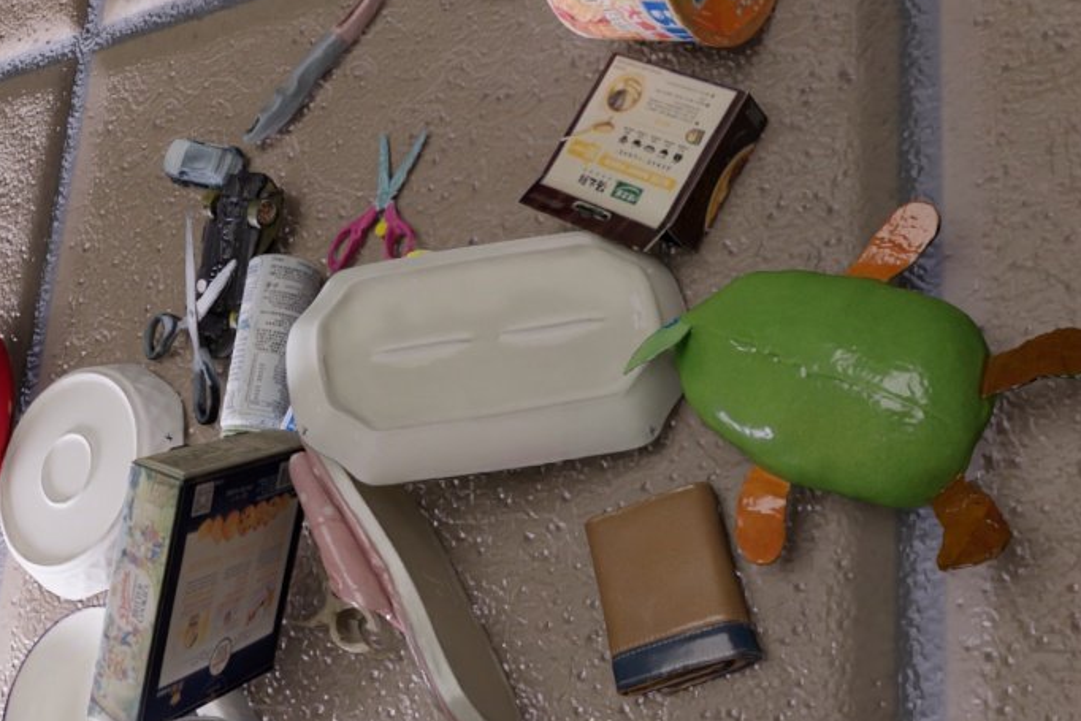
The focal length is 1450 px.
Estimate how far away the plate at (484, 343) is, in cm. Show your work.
Edges: (284, 366), (685, 310)
Real span across the view ≈ 26.1 cm
Apparent span = √((685 - 284)² + (366 - 310)²) = 405 px
Depth = focal length · real span / apparent span = 1450 · 26.1 / 405 = 93.4 cm
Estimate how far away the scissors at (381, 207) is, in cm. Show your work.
Edges: (426, 132), (330, 272)
Real span across the view ≈ 13.3 cm
Apparent span = √((426 - 330)² + (272 - 132)²) = 170 px
Depth = focal length · real span / apparent span = 1450 · 13.3 / 170 = 113.4 cm
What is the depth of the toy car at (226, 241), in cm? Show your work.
Edges: (243, 170), (223, 359)
Real span across the view ≈ 15.6 cm
Apparent span = √((243 - 223)² + (359 - 170)²) = 190 px
Depth = focal length · real span / apparent span = 1450 · 15.6 / 190 = 119.1 cm
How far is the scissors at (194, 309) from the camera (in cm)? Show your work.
Edges: (187, 217), (208, 426)
Real span across the view ≈ 17.0 cm
Apparent span = √((208 - 187)² + (426 - 217)²) = 210 px
Depth = focal length · real span / apparent span = 1450 · 17.0 / 210 = 117.4 cm
